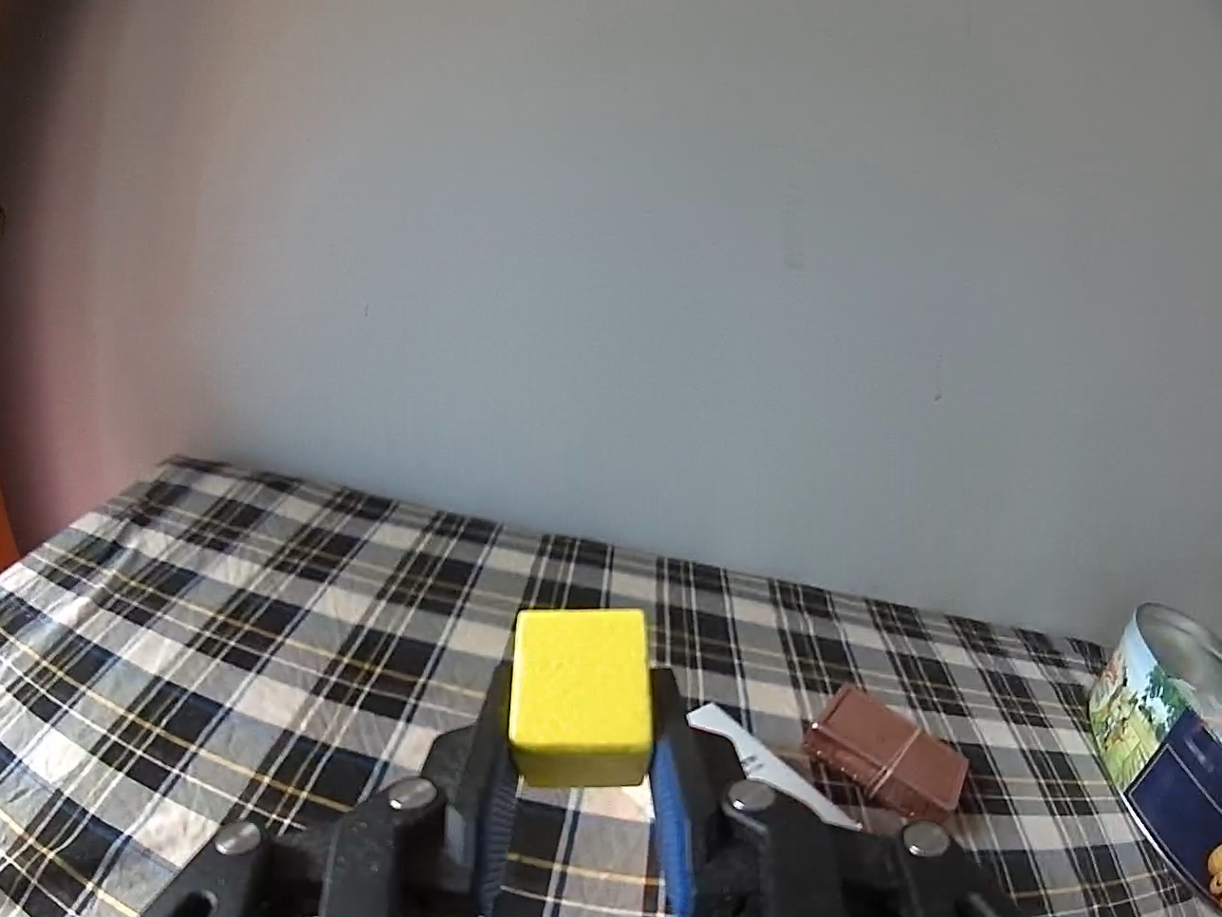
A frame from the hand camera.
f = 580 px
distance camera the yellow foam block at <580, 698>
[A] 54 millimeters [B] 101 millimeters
[B]
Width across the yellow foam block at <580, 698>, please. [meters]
0.025 meters.
